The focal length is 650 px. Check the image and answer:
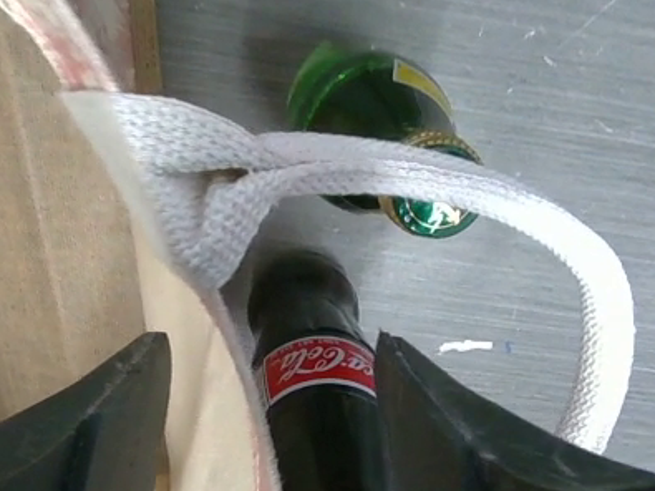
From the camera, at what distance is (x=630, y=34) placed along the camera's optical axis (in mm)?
351

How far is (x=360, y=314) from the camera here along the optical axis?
0.386m

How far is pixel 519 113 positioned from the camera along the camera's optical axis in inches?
14.09

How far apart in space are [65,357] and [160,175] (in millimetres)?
297

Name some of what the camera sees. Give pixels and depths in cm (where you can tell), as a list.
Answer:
- green bottle (400,133)
- dark cola bottle (322,395): 23.5 cm

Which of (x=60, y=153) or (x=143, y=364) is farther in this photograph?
(x=60, y=153)

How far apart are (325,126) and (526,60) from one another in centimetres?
15.4

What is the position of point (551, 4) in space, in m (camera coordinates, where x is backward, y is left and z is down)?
(-0.342, -0.113, -0.122)

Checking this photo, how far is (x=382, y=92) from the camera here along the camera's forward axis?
9.12 inches

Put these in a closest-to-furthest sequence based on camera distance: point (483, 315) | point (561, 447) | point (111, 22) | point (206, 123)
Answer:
point (561, 447)
point (206, 123)
point (111, 22)
point (483, 315)

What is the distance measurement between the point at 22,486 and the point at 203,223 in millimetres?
68

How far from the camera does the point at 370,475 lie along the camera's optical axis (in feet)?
0.690

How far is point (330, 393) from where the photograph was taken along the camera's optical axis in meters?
0.236

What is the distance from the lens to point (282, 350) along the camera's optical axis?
0.880 ft

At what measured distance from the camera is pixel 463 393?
0.345 feet

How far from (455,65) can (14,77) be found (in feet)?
0.745

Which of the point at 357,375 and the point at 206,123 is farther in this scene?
the point at 357,375

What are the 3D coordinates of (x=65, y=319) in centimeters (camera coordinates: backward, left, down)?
(-36.7, 15.2, 4.3)
